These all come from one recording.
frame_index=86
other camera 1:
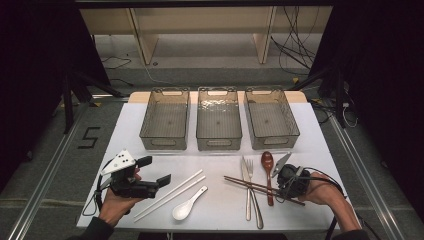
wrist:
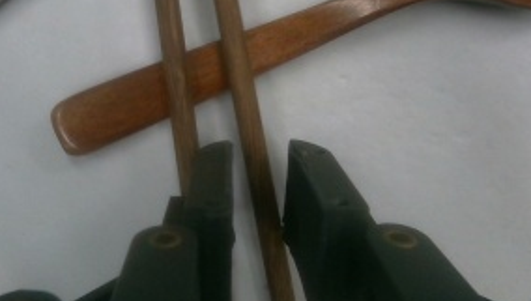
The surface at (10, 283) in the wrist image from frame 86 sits 10.9 cm from the camera.
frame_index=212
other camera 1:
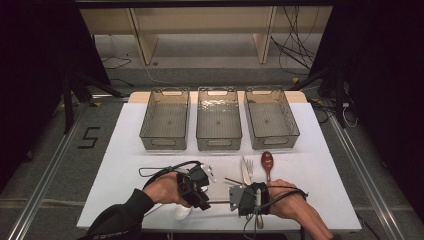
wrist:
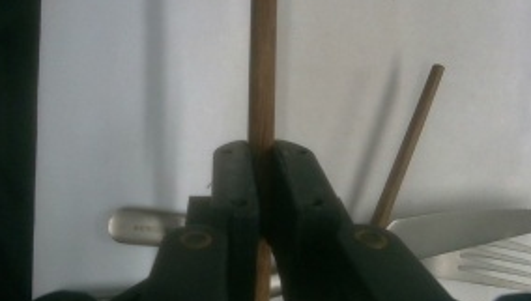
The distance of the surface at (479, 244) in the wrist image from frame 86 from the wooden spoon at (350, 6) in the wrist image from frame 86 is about 8.2 cm.
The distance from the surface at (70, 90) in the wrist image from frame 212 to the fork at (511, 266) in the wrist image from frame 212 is 22.1 cm.
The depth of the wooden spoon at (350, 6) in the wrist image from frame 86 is 10.8 cm.
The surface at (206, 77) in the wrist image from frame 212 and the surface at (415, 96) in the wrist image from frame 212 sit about 9.6 cm from each other.
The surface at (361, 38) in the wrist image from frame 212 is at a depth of 17.5 cm.
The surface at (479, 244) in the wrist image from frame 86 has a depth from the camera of 13.1 cm.
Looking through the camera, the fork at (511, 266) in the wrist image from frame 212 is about 21.6 cm away.
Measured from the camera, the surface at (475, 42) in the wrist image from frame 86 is 12.5 cm away.
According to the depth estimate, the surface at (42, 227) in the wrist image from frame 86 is 11.0 cm from the camera.
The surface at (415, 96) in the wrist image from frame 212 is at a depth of 18.7 cm.
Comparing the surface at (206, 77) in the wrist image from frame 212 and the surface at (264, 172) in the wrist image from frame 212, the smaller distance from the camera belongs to the surface at (264, 172) in the wrist image from frame 212.
